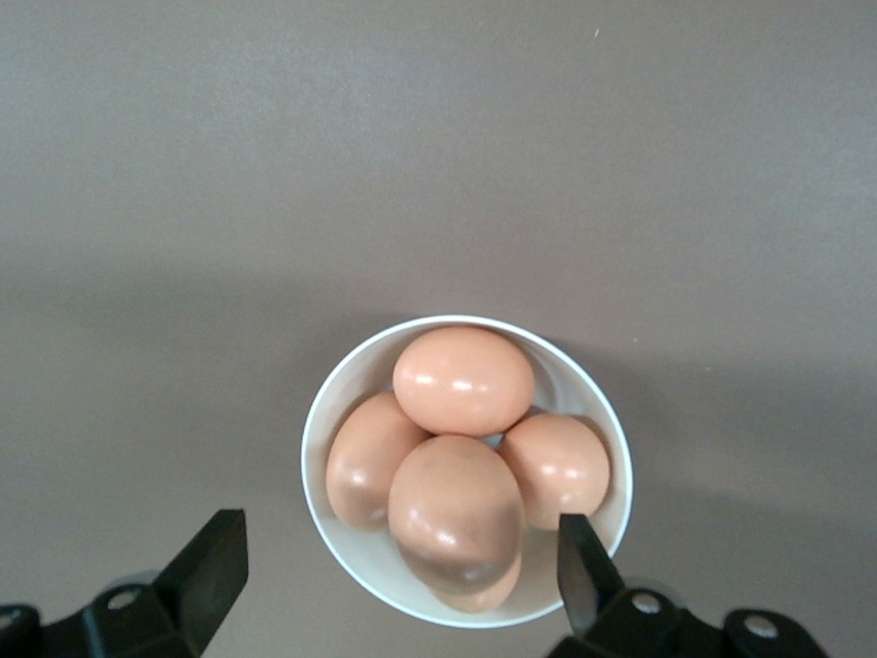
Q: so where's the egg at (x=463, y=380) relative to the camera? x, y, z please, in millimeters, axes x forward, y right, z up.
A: [184, 8, -17]
